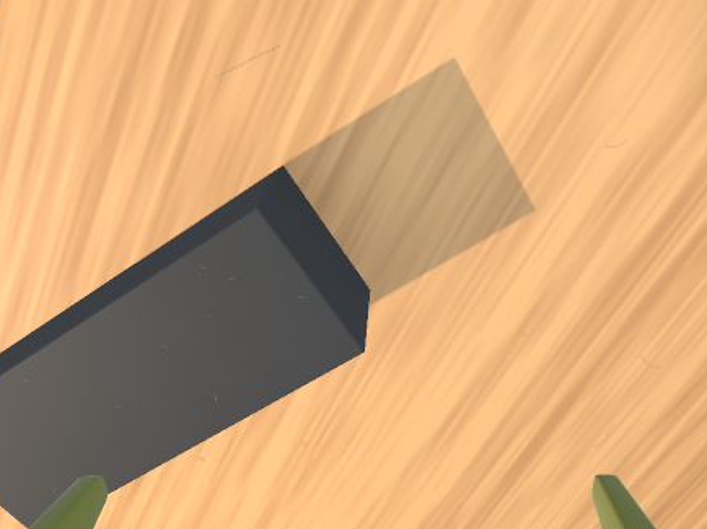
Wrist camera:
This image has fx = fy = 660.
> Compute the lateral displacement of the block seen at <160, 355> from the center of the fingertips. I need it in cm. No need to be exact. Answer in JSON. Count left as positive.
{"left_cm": 7}
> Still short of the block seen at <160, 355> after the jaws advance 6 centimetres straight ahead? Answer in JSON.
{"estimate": true}
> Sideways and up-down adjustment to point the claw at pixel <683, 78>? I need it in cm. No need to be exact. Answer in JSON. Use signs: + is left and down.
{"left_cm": -11, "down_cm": -5}
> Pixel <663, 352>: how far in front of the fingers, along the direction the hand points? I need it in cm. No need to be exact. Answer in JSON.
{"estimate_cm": 15}
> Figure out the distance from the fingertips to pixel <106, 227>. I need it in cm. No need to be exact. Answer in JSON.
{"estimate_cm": 19}
